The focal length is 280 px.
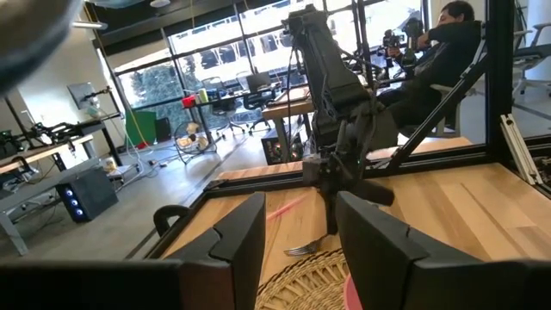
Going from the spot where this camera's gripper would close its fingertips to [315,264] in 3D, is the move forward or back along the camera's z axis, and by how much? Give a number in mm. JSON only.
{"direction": "forward", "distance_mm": 336}

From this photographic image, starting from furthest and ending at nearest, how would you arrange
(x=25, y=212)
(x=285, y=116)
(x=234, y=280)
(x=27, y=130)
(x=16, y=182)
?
(x=25, y=212) > (x=27, y=130) > (x=16, y=182) > (x=285, y=116) > (x=234, y=280)

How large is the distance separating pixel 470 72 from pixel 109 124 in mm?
4473

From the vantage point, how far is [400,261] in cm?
6.1

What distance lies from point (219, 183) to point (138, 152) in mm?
4235

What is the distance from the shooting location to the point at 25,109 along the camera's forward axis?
10.148 feet

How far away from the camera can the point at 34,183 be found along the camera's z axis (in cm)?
285.5

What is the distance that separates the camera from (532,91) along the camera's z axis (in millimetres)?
3290

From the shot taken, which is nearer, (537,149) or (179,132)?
(537,149)

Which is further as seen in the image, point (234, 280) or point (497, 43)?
point (497, 43)

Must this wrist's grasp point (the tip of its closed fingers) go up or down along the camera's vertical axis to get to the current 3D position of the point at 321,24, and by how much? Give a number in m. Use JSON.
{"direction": "up", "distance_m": 0.287}

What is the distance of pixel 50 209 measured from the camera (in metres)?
3.37

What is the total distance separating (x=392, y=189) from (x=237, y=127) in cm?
391.6

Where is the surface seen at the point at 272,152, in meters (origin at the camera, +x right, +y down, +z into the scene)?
(-0.045, -0.049, 2.556)

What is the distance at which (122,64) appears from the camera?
457.7cm

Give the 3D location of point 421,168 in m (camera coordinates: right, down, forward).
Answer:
(0.340, 0.024, 0.655)

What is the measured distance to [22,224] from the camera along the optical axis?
329.3 cm

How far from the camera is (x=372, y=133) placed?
16.51 inches

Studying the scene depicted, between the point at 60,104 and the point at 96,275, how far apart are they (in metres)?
4.42

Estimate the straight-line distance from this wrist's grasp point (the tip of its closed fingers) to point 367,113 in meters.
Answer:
0.35

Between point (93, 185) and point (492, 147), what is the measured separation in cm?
346.7

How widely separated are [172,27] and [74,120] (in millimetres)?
2000

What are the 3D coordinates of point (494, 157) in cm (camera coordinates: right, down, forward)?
(48.3, -0.2, 61.3)

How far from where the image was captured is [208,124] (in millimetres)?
4343

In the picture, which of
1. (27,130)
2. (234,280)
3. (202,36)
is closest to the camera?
(234,280)

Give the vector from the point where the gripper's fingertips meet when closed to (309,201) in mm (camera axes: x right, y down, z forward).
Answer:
(65, 81, 545)

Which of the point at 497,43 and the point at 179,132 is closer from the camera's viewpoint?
the point at 497,43
